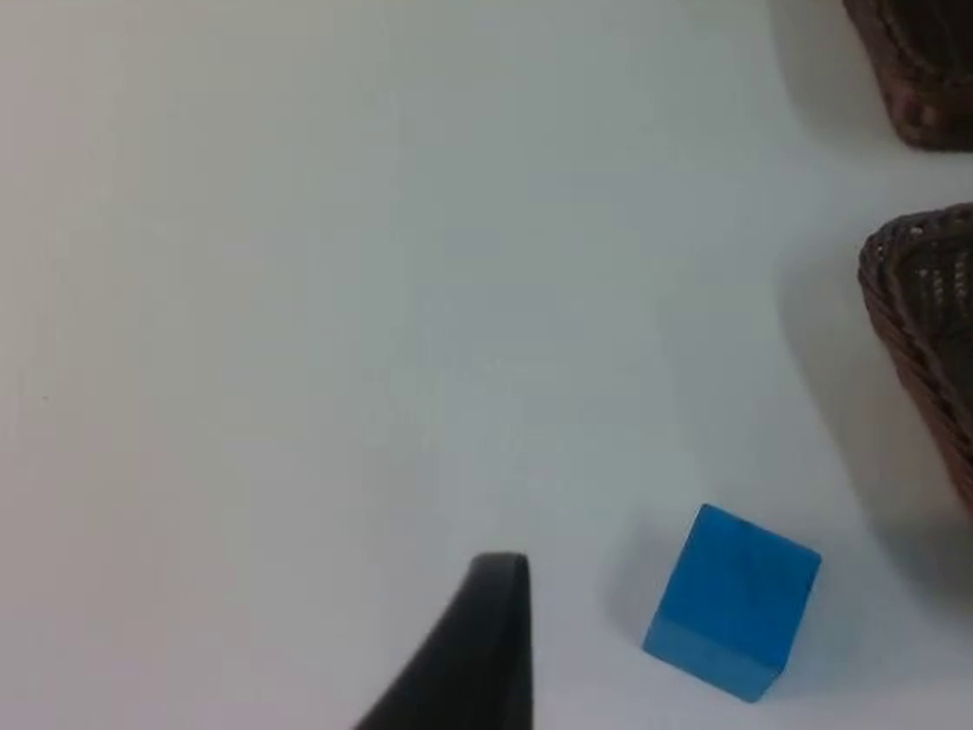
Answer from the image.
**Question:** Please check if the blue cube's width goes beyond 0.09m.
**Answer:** No

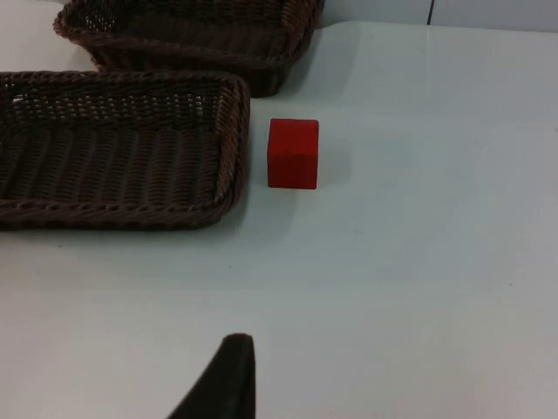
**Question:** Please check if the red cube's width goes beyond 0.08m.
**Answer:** No

